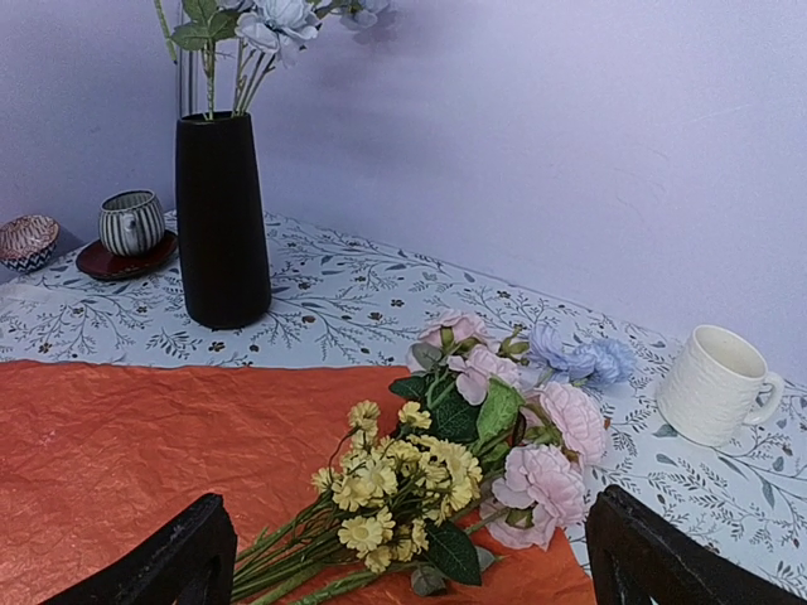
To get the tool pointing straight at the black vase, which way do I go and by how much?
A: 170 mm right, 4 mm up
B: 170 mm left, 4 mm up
B
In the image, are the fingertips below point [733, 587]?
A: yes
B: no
B
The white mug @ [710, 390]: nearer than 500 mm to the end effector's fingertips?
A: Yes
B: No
A
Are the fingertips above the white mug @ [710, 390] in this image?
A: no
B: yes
A
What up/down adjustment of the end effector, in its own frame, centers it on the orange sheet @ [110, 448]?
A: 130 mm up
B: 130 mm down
B
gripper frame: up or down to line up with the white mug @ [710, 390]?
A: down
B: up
A
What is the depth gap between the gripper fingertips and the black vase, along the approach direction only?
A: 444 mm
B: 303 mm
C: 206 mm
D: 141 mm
B
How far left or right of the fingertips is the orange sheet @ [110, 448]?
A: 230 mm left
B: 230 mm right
A
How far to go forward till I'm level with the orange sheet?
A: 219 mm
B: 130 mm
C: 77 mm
B
